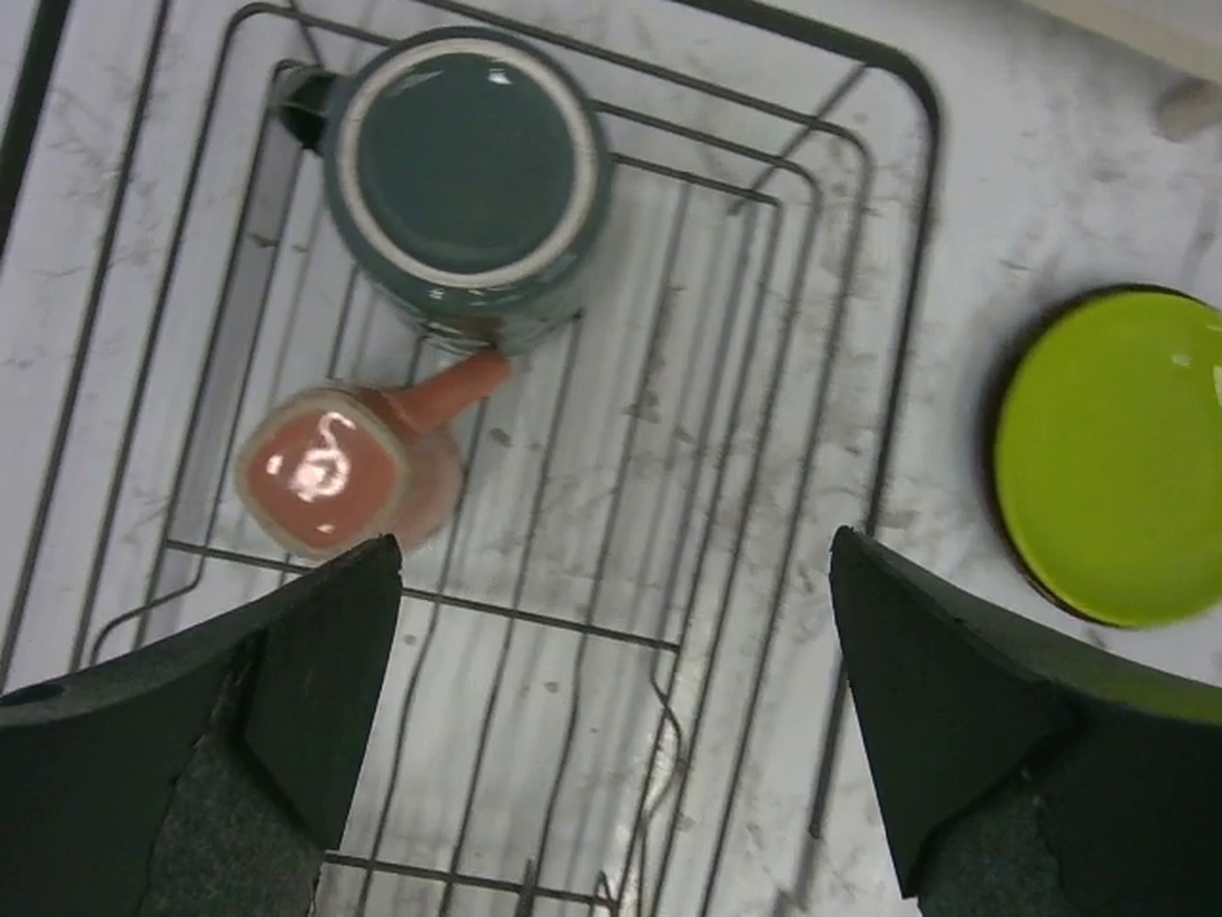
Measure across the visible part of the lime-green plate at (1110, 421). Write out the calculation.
True size ≈ 14.8 cm
Opposite edges: (1107, 293), (1107, 621)
Size in pixels = 621 - 293 = 328 px
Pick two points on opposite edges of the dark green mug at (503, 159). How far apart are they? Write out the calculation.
True size ≈ 7.9 cm
Opposite edges: (347, 241), (592, 113)
Size in pixels = sqrt((592 - 347)^2 + (241 - 113)^2) = 276 px
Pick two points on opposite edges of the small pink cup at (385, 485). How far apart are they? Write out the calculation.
True size ≈ 4.5 cm
Opposite edges: (364, 389), (397, 540)
Size in pixels = sqrt((397 - 364)^2 + (540 - 389)^2) = 155 px
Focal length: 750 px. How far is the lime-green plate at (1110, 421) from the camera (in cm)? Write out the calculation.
Distance = focal length * true size / size in pixels = 750 * 14.8 / 328 = 33.8 cm
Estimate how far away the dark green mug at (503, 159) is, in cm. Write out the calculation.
Distance = focal length * true size / size in pixels = 750 * 7.9 / 276 = 21.5 cm
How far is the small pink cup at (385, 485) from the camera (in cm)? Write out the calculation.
Distance = focal length * true size / size in pixels = 750 * 4.5 / 155 = 21.8 cm
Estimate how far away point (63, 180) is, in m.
0.296
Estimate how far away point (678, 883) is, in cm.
33.3
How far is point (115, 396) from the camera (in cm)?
29.9
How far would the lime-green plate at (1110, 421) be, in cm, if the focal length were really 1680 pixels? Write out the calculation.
Distance = focal length * true size / size in pixels = 1680 * 14.8 / 328 = 75.8 cm
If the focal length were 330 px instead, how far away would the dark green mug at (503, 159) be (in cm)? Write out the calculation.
Distance = focal length * true size / size in pixels = 330 * 7.9 / 276 = 9.4 cm
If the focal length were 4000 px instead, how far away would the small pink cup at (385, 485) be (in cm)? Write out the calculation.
Distance = focal length * true size / size in pixels = 4000 * 4.5 / 155 = 116.1 cm
